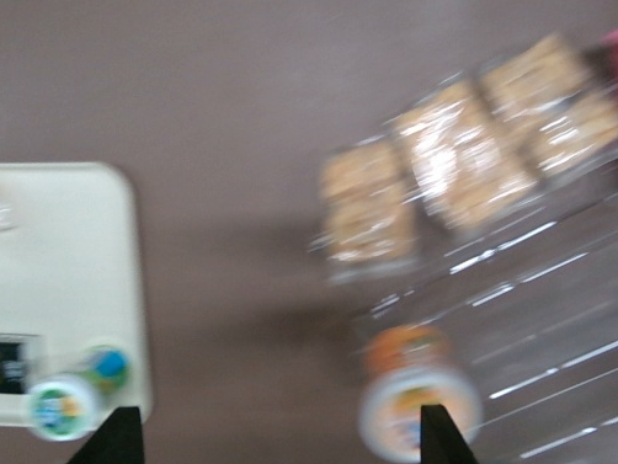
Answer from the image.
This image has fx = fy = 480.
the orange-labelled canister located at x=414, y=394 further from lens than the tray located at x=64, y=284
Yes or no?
no
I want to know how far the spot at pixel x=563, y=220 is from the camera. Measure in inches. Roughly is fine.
16 inches
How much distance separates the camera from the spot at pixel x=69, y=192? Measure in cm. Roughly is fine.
44 centimetres
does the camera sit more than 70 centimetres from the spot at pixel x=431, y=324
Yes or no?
no
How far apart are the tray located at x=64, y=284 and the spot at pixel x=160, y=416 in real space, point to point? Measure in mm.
162 millimetres
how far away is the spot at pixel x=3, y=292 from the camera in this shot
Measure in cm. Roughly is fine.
47 centimetres
